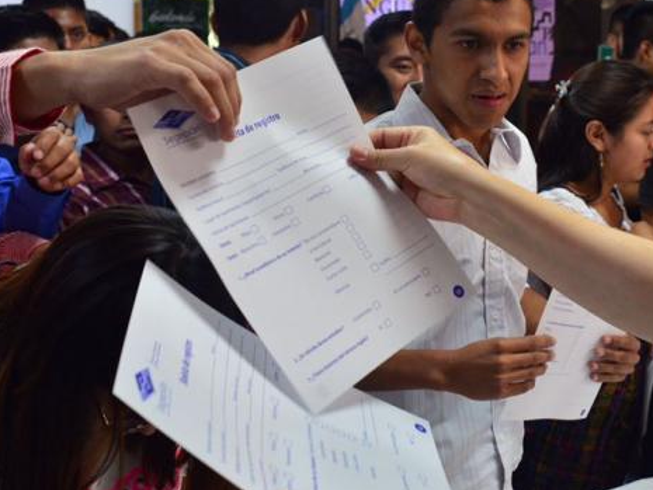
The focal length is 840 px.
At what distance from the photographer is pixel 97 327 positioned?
0.85 metres

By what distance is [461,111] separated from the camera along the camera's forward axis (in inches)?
58.5

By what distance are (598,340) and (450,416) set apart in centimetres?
28

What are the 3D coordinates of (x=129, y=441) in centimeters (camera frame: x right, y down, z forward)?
(-24, 24, 106)

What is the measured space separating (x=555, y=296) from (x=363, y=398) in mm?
570

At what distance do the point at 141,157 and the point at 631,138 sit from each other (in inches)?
44.4

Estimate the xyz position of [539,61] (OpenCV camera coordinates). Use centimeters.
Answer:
(134, -116, 519)

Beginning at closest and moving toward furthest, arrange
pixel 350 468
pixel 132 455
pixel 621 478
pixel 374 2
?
pixel 350 468 < pixel 132 455 < pixel 621 478 < pixel 374 2

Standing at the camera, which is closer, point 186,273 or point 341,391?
point 341,391

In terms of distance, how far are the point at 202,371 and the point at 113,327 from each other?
0.88 feet

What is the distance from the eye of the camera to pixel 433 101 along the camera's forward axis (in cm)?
153

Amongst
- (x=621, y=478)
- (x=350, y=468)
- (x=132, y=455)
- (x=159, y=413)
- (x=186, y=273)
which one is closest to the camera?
(x=159, y=413)

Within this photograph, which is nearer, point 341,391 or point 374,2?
point 341,391

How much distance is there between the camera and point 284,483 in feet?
1.91

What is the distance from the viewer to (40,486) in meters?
0.92

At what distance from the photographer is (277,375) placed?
0.70 m

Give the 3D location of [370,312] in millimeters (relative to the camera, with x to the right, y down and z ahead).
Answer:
(38, 59, 742)

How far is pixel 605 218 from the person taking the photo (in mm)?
1968

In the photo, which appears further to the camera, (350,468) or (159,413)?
(350,468)

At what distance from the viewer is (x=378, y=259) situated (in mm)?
774

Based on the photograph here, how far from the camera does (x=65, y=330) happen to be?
2.81ft

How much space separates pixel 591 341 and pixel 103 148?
1139 mm

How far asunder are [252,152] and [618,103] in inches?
57.6
